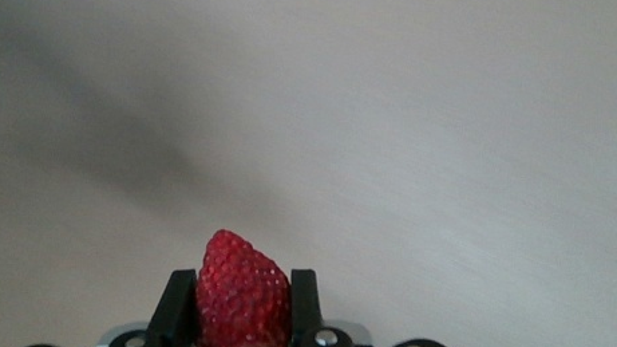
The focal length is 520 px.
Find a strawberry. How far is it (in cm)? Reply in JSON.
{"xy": [242, 311], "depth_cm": 13.1}
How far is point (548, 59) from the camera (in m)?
0.249
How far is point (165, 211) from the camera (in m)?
0.245
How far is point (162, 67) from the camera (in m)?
0.245
